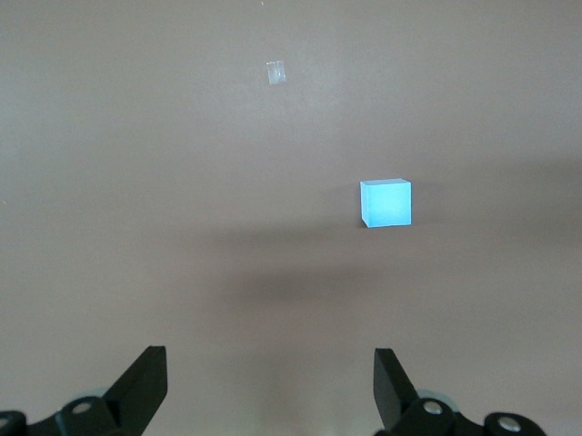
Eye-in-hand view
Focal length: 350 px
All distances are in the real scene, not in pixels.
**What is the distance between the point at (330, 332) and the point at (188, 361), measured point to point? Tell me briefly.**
Estimated: 9.9 in.

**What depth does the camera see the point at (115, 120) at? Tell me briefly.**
The camera is 20.6 in from the point at (115, 120).

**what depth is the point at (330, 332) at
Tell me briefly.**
I'd estimate 23.4 in.

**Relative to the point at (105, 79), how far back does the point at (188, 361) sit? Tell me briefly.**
Just about 4.1 in.

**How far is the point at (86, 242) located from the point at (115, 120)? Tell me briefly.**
Roughly 8.0 in in a straight line.

